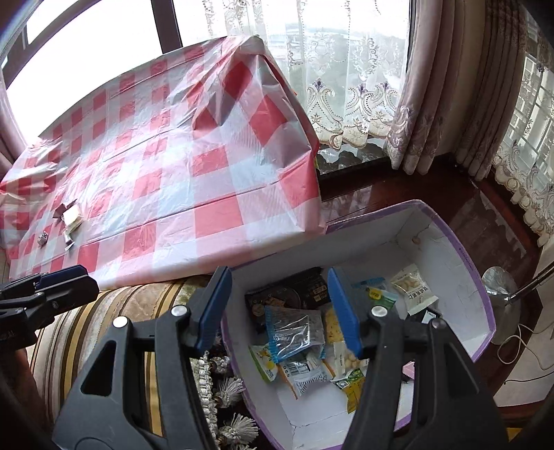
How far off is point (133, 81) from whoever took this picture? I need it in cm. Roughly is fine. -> 42 centimetres
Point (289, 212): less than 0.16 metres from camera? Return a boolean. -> False
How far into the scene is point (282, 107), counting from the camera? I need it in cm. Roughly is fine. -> 26 centimetres
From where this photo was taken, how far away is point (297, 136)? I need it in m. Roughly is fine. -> 0.26 metres
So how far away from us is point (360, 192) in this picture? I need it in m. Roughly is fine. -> 1.08 metres
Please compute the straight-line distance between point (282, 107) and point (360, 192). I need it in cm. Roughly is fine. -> 92 centimetres
